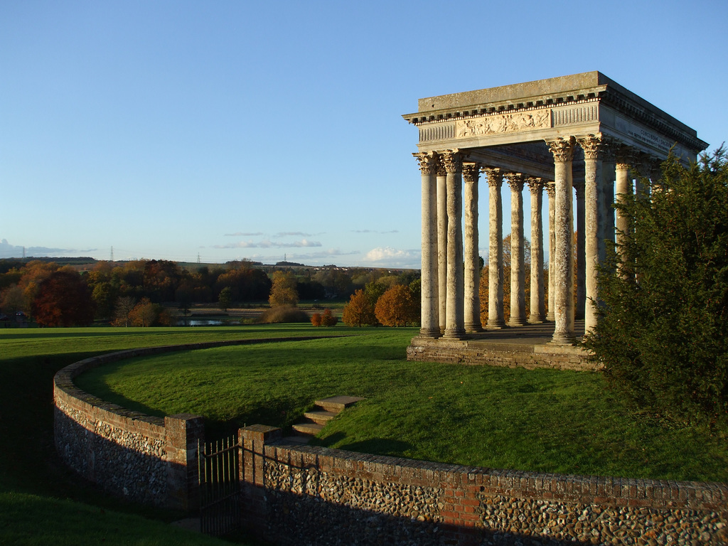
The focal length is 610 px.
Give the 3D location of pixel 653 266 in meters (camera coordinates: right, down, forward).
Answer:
(6.46, -0.15, 13.62)

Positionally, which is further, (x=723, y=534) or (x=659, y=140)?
(x=659, y=140)

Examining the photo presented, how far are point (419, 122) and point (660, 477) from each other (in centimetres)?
1709

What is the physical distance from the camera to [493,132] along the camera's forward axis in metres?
23.2

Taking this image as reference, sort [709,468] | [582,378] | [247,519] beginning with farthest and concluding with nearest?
[582,378], [247,519], [709,468]

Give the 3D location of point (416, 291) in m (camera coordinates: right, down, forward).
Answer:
(6.13, 2.13, 71.62)

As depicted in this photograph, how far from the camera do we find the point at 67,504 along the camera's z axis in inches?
461

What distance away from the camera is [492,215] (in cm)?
2898

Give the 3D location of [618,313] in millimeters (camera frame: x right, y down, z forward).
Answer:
(5919, 933, 14180)

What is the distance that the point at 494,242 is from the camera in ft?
94.9

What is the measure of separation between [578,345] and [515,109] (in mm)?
10044

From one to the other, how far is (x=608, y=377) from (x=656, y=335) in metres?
2.08

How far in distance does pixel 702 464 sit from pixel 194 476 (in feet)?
34.9

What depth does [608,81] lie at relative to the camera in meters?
21.1

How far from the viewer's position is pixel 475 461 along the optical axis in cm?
1215

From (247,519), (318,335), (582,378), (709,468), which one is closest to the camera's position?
(709,468)

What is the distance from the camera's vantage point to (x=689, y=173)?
1374cm

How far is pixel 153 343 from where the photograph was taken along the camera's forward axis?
3544 cm

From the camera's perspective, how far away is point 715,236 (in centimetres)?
1328

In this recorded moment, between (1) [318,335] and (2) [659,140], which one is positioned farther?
(1) [318,335]

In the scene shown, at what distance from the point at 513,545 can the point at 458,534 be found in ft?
3.20

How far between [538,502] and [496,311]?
18859 mm
